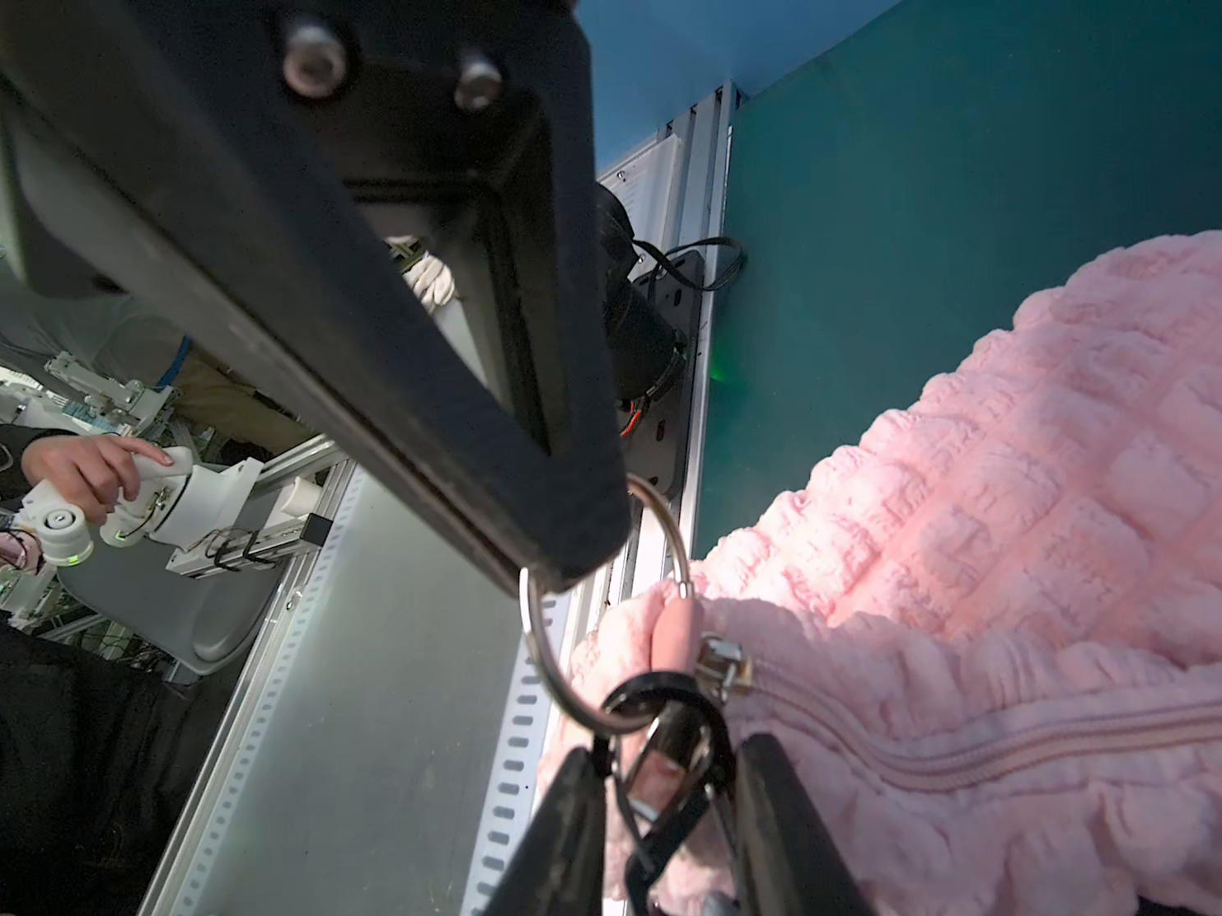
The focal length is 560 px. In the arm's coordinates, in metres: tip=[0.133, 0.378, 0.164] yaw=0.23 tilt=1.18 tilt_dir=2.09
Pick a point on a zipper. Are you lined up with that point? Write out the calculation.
Zipper: pixel (1060, 726)
Where the gripper would land if lowered vertically: (679, 792)
Offset right in the picture ~ 0.056 m
Offset up in the picture ~ 0.017 m
Picture right, in the arm's axes = (cos(yaw), sin(yaw)) = (cos(0.23), sin(0.23)) = (0.974, 0.228)
Picture up, in the arm's axes = (-sin(yaw), cos(yaw)) = (-0.228, 0.974)
Move = offset right * picture right + offset up * picture up = 0.056 * (0.974, 0.228) + 0.017 * (-0.228, 0.974) = (0.051, 0.029) m
Goal = tip + move = (0.133, 0.378) + (0.051, 0.029) = (0.184, 0.407) m
Distance to move = sqrt(0.051**2 + 0.029**2) = 0.059 m
Lined up (within 0.02 m)? 0.059 >= 0.02, so no
